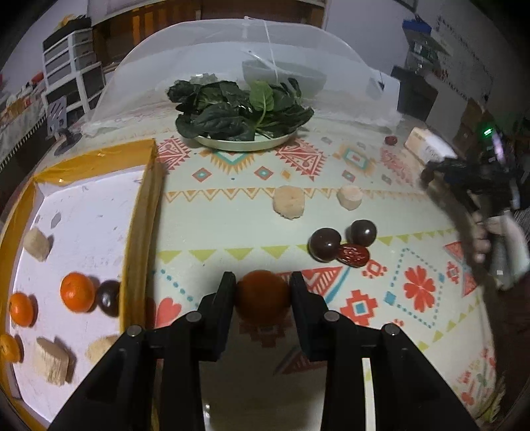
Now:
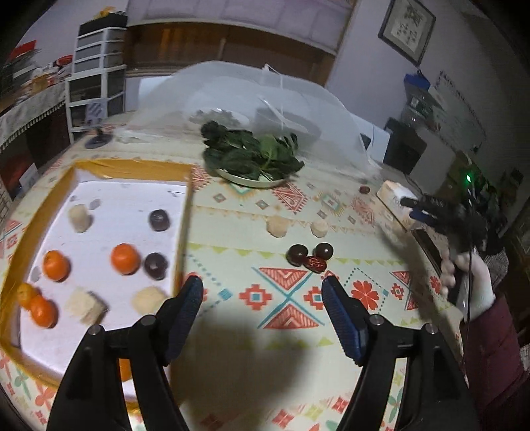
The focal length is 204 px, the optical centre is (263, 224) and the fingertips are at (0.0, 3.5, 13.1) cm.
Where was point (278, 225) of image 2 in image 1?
[290, 200]
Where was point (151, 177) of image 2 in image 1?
[110, 169]
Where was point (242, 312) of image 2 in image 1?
[248, 354]
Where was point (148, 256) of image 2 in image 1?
[98, 287]
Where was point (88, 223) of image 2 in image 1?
[48, 247]
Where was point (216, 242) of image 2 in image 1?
[199, 243]
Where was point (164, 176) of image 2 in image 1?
[124, 163]
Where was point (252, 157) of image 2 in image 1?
[239, 112]
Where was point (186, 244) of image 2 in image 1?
[156, 255]
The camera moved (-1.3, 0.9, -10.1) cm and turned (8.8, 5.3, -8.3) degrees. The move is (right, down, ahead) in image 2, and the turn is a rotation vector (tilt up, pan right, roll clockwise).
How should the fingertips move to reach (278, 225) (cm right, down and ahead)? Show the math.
Same point in image 1: (290, 200)
Lens distortion: small
Corrected for the turn = (290, 200) rotated by (-8.8, -5.3, 8.3) degrees = (272, 234)
Shift in y = 234 - 225 = 9 px, too small to triangulate
Depth ≈ 28.7 cm
Right of the camera = (x - centre x) × depth / focal length = (278 - 263) × 28.7 / 204 = 2.1 cm
Down from the camera = (y - centre y) × depth / focal length = (225 - 224) × 28.7 / 204 = 0.1 cm
Offset = (right, down, depth) - fingertips = (2.1, 0.1, 28.7) - (0.0, 3.5, 13.1) = (2.1, -3.4, 15.6) cm
Would closing now pinch that exact spot? no
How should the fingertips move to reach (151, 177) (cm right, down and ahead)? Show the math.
Same point in image 1: (110, 169)
Lens distortion: too large to triangulate
Depth ≈ 29.0 cm
Right of the camera ≈ -18.1 cm
Down from the camera ≈ -7.7 cm
Offset = (right, down, depth) - fingertips = (-18.1, -7.7, 29.0) - (0.0, 3.5, 13.1) = (-18.1, -11.2, 15.9) cm
Would closing now pinch that exact spot? no
